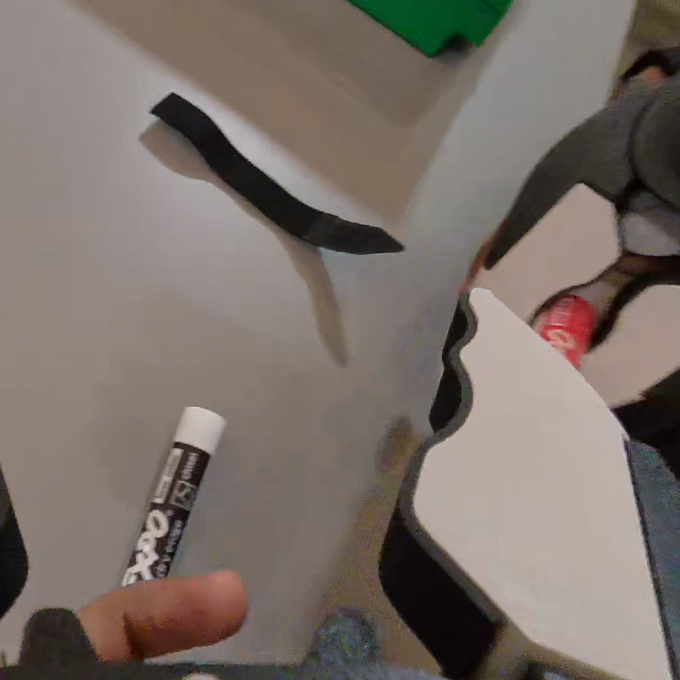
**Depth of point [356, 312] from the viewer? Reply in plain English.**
The camera is 11.8 inches from point [356, 312].

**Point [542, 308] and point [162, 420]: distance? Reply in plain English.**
About 6.0 inches.

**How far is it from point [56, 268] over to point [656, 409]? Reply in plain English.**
Looks like 14.9 inches.

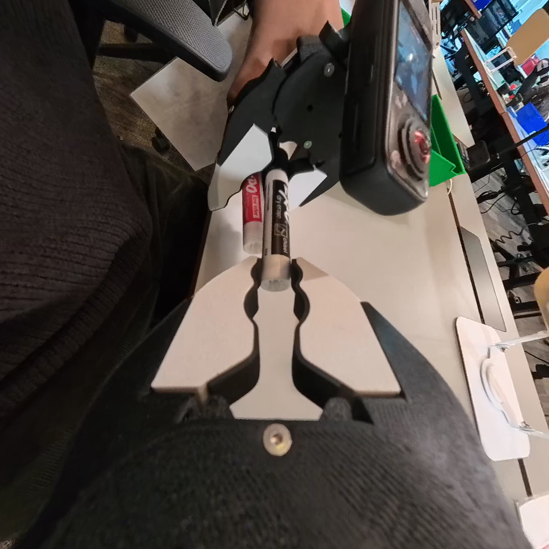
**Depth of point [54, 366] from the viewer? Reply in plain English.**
The camera is 7.2 inches from point [54, 366].

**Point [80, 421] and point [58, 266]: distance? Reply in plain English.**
About 5.7 inches.

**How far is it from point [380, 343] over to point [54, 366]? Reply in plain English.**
Looks like 9.0 inches.

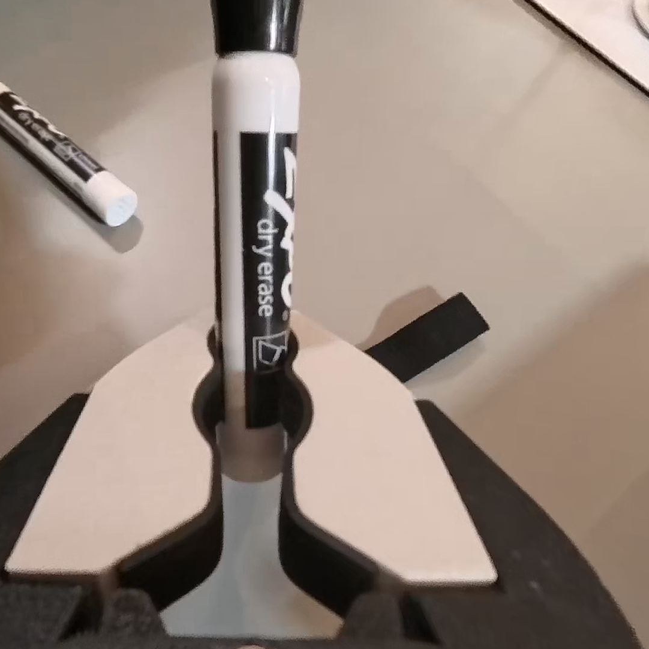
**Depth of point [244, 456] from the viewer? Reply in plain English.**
The camera is 4.5 inches from point [244, 456].

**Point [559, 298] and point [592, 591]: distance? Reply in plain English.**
About 8.4 inches.

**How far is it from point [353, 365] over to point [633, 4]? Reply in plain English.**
Looks like 16.2 inches.

